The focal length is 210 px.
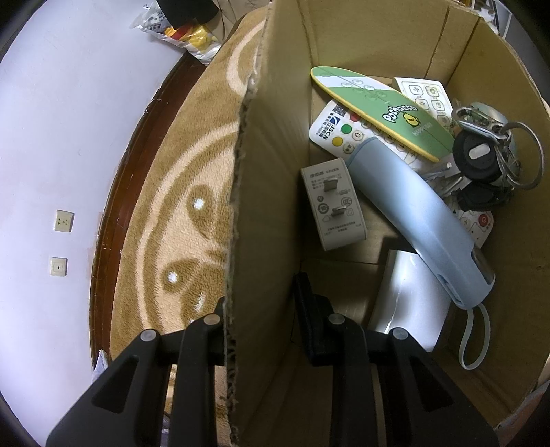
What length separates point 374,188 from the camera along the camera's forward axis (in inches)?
3.69

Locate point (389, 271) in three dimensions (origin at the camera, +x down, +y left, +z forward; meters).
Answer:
(0.027, -0.068, 0.108)

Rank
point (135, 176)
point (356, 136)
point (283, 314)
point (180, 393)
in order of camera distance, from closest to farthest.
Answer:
point (180, 393) → point (283, 314) → point (356, 136) → point (135, 176)

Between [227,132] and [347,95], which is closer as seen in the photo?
[347,95]

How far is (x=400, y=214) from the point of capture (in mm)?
88

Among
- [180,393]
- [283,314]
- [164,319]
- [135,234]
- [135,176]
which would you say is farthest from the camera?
[135,176]

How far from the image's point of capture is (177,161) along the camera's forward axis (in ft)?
0.667

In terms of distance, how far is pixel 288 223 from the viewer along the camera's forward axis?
9.8 centimetres

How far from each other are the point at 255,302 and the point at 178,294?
0.489ft

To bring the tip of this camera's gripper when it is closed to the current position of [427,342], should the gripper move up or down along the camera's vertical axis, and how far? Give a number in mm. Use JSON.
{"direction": "down", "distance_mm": 36}

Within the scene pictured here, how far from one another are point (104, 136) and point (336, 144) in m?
0.910

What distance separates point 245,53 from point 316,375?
353 millimetres

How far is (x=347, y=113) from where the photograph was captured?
125 mm

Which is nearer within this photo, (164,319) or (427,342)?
(427,342)

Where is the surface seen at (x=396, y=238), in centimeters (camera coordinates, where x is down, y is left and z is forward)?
(1.0, -8.3, 12.5)

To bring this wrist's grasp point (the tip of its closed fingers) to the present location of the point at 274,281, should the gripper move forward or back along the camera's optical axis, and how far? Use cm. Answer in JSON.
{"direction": "back", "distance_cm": 4.9}

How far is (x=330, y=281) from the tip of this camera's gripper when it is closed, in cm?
3.8

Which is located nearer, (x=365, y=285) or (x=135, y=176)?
(x=365, y=285)

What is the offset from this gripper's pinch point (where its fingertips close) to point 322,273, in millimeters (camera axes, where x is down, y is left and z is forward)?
(-3, -33, 5)

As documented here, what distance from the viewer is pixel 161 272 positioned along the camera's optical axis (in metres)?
0.188

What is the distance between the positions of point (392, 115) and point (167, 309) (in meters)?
0.248

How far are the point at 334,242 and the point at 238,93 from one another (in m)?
0.193

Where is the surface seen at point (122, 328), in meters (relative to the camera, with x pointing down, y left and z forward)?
(0.136, 0.195, 0.199)

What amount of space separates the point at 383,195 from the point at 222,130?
0.164 m

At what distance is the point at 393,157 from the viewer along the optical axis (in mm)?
88

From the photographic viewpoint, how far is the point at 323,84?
12.6 centimetres

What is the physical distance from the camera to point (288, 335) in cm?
12.4
